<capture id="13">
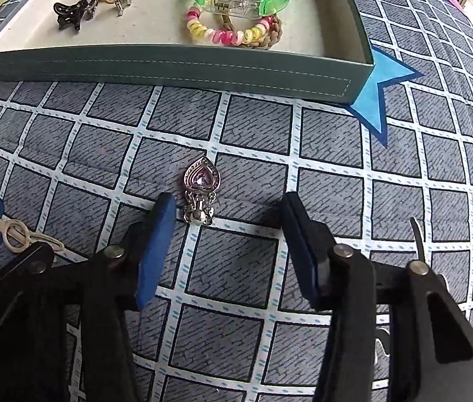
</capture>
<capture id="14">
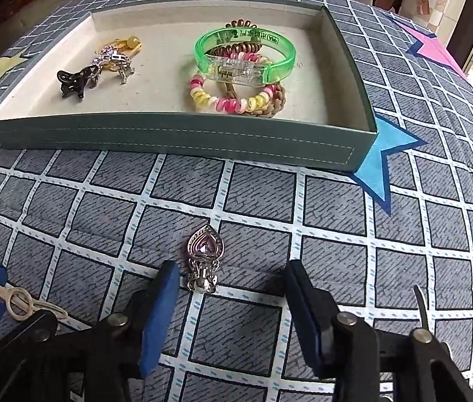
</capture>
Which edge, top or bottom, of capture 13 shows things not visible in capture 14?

bottom

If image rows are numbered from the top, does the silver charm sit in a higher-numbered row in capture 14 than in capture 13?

yes

